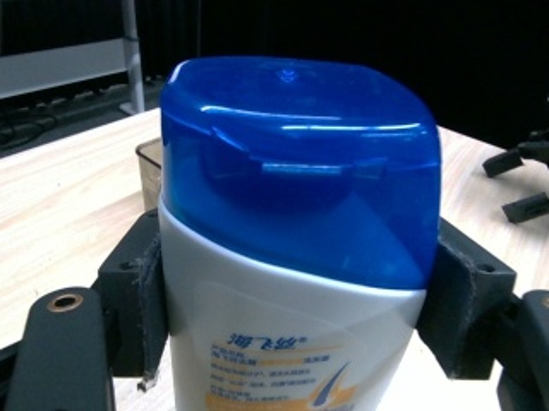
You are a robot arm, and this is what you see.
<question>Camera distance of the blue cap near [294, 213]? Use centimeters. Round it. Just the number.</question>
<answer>6</answer>
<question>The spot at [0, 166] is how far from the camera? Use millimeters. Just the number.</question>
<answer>380</answer>
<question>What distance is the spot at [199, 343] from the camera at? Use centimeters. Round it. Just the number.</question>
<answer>7</answer>
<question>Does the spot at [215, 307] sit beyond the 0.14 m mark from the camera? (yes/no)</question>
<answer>No.</answer>
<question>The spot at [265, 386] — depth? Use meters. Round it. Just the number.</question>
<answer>0.07</answer>
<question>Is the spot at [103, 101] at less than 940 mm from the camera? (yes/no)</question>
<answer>No.</answer>
